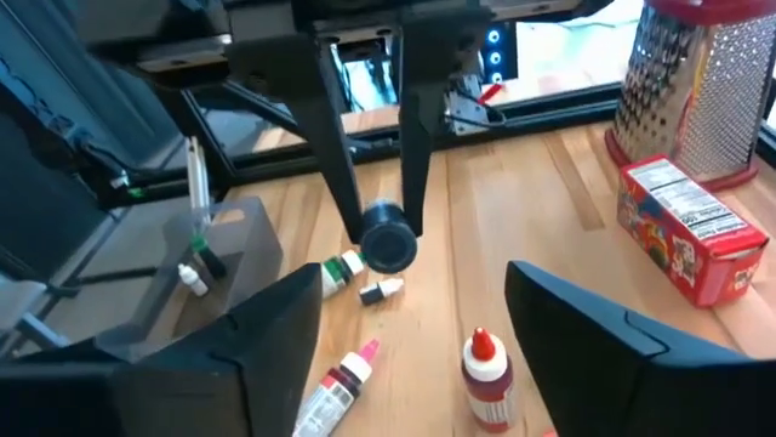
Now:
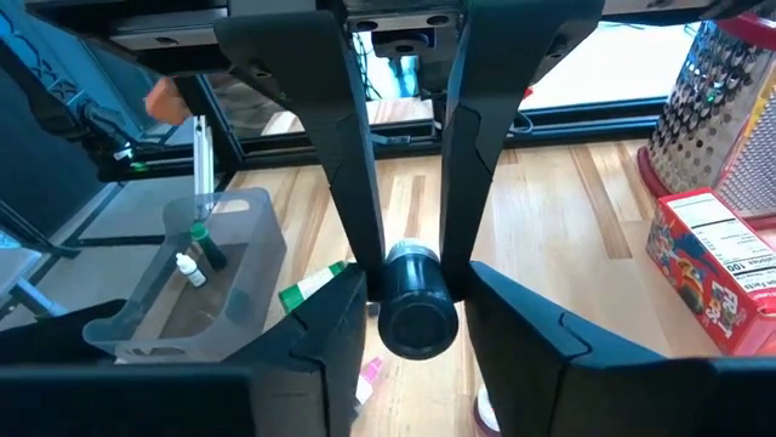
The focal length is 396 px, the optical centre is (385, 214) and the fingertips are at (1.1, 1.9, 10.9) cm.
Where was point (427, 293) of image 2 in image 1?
[393, 223]
